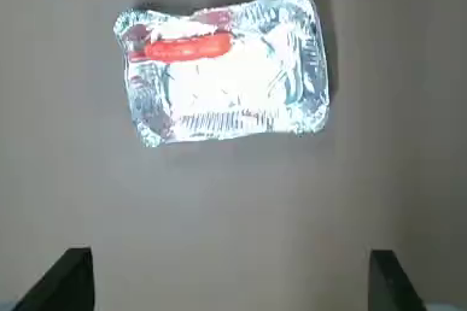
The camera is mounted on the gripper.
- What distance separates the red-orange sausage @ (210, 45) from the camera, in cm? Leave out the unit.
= 52.4
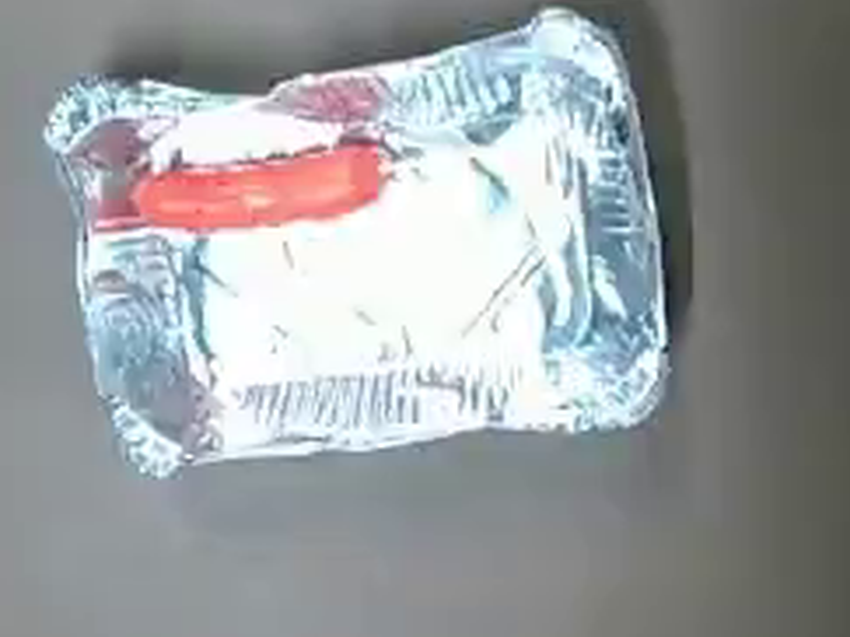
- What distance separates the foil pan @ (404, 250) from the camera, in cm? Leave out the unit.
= 53.5
